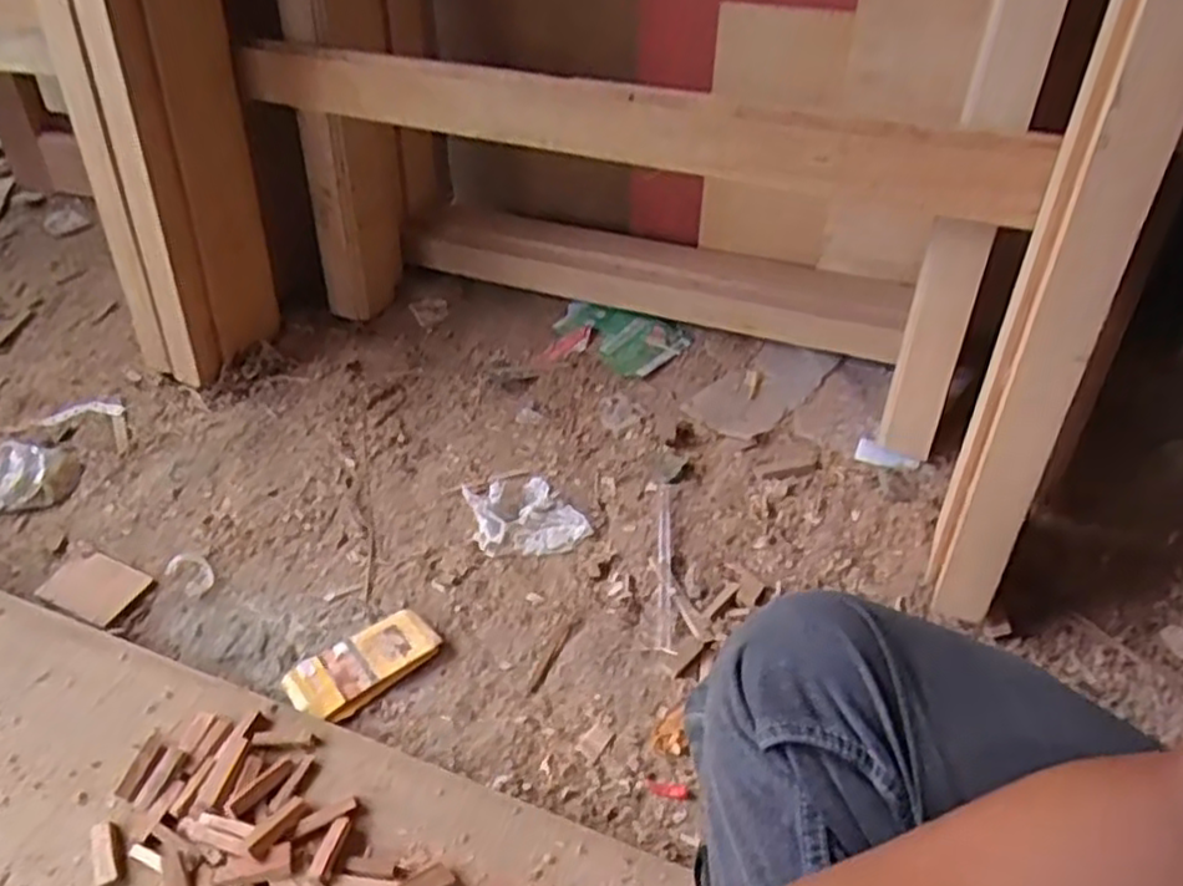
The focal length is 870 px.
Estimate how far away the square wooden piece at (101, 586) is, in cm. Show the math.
Endpoints: (34, 593), (152, 578)
Real size: about 11.3 cm
Size in the image = sqrt((152 - 34)^2 + (593 - 578)^2) = 119 px
Depth = focal length * real size / size in the image = 870 * 11.3 / 119 = 82.6 cm
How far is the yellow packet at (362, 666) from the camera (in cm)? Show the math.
Endpoints: (292, 705), (436, 631)
Real size: about 13.8 cm
Size in the image = sqrt((436 - 292)^2 + (705 - 631)^2) = 162 px
Depth = focal length * real size / size in the image = 870 * 13.8 / 162 = 74.1 cm
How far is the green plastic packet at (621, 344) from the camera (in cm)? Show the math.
Endpoints: (555, 322), (681, 354)
Real size: about 15.9 cm
Size in the image = sqrt((681 - 555)^2 + (354 - 322)^2) = 130 px
Depth = focal length * real size / size in the image = 870 * 15.9 / 130 = 106.4 cm
